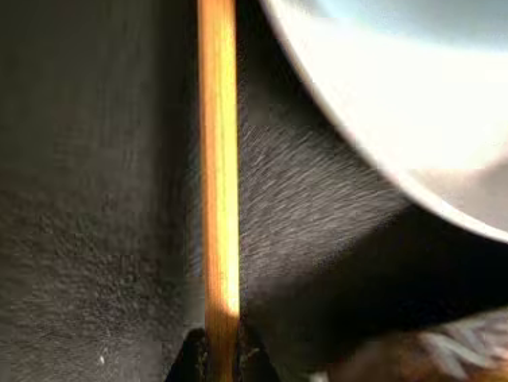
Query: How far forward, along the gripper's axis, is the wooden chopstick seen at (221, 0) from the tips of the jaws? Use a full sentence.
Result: For the fingertips to be even with the wooden chopstick seen at (221, 0), the arm must advance 1.1 in.
